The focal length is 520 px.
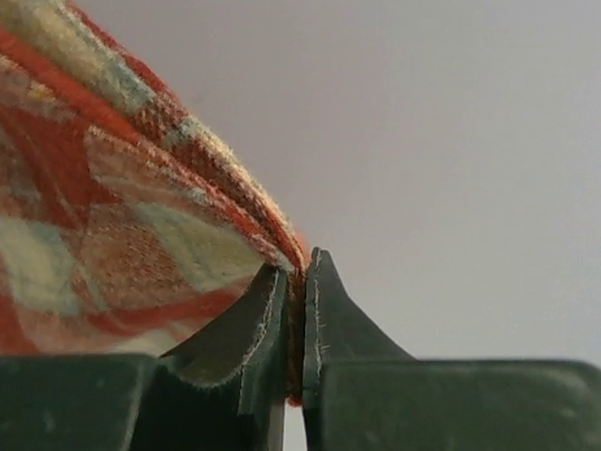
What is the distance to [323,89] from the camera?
0.301 metres

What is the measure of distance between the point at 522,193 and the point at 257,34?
0.186 metres

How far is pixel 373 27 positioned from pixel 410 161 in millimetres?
82

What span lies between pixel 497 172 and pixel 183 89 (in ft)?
0.652

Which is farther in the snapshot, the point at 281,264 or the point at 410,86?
the point at 410,86

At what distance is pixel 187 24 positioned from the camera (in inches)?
11.66

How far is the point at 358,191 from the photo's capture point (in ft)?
1.062

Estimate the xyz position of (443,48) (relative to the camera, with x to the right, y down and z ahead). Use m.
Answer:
(0.082, -0.101, 0.286)

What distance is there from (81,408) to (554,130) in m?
0.316

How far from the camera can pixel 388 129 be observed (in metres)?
0.305

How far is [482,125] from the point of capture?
29.8 centimetres

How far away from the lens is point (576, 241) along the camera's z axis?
31.4cm

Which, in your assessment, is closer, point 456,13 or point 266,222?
point 266,222

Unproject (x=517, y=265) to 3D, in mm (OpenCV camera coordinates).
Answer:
(139, 26, 326)

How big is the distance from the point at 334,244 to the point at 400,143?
0.081m

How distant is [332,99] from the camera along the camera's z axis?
30.2 centimetres

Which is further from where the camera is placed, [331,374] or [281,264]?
[281,264]

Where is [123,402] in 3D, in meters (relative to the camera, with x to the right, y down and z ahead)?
(-0.011, 0.011, 0.033)

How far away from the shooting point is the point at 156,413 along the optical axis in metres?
0.037

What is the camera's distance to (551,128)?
0.965 feet

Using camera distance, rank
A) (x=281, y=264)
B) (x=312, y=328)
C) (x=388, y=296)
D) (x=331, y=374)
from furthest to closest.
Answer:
(x=388, y=296) → (x=281, y=264) → (x=312, y=328) → (x=331, y=374)

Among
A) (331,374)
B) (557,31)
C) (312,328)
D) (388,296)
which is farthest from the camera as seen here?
(388,296)

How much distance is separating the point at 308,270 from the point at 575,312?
0.899 feet
